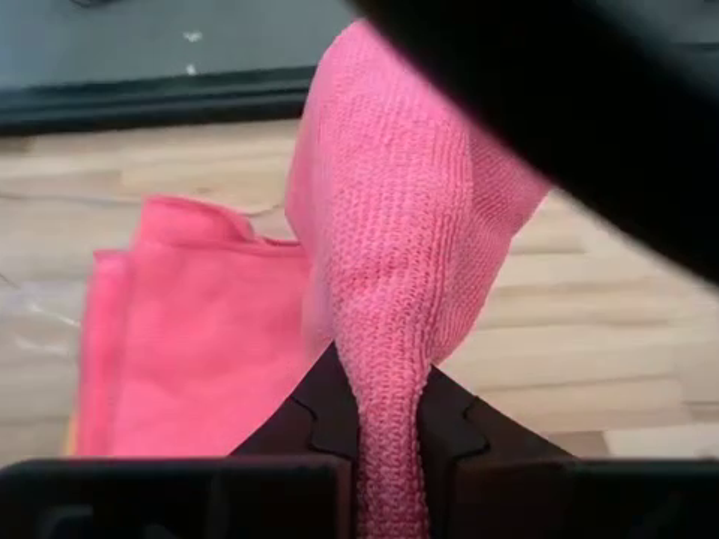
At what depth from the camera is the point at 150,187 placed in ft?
1.131

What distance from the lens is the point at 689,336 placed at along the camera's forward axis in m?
0.299

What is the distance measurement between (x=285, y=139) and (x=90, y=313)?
8.58 inches

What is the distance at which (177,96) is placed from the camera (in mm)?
371

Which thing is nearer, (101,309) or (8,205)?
(101,309)

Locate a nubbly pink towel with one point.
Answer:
(400, 225)

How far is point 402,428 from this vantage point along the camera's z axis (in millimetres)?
75

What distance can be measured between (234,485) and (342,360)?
54 millimetres

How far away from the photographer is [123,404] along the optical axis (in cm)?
18.3

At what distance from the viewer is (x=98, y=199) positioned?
13.37 inches

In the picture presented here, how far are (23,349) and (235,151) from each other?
0.196 m

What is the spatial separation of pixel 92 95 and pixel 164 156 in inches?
3.47

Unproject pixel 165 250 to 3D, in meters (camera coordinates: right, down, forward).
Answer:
(-0.082, -0.008, 0.199)

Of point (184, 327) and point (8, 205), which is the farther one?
point (8, 205)

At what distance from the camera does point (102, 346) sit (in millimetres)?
188

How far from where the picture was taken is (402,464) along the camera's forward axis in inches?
2.86

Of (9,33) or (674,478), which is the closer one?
(674,478)

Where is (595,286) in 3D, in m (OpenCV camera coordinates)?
(0.148, 0.011, 0.313)
